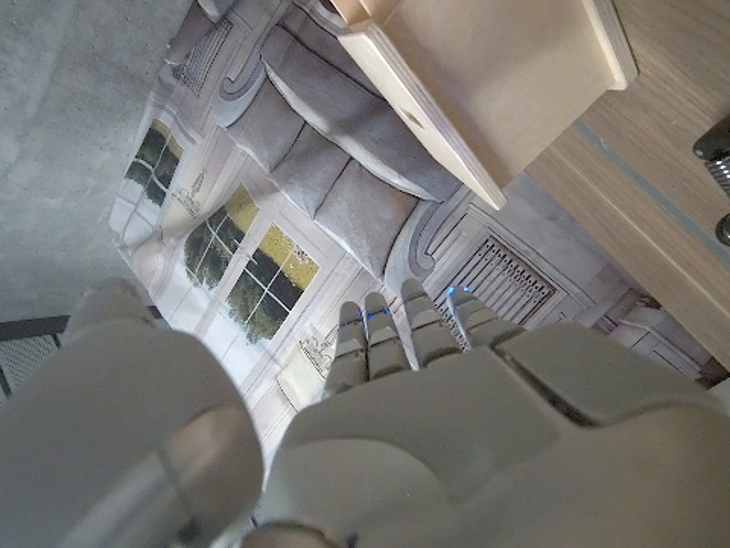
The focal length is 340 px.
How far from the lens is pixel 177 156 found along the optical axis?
90.1cm

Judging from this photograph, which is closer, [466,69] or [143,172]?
[466,69]

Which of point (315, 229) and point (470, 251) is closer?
point (470, 251)

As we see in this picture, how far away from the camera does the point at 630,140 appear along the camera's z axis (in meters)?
0.307

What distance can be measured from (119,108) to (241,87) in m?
0.443

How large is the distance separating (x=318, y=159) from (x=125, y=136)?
2.444 ft

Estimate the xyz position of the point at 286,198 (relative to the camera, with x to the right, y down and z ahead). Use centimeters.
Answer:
(-17.6, -15.2, 74.2)

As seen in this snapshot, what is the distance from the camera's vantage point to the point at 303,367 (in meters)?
0.754

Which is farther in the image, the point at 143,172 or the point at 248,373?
the point at 143,172

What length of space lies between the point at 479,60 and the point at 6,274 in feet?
5.117

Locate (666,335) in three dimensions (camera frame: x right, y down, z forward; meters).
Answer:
(0.445, 0.085, 0.541)

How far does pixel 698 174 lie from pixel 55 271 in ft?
5.574

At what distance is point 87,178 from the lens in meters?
1.033

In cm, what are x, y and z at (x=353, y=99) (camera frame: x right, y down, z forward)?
(-2.8, -34.3, 74.0)

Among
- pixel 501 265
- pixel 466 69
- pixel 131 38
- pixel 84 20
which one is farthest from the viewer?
pixel 131 38

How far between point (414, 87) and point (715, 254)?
31.5cm

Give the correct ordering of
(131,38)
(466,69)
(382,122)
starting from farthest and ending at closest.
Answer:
(131,38) > (382,122) > (466,69)

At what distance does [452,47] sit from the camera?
0.209 meters

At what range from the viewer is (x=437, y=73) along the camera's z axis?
213 millimetres

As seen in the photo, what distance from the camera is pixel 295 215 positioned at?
0.739 metres

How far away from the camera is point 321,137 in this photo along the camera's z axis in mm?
755

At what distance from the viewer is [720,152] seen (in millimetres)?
210

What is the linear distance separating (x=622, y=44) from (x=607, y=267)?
41.2 cm
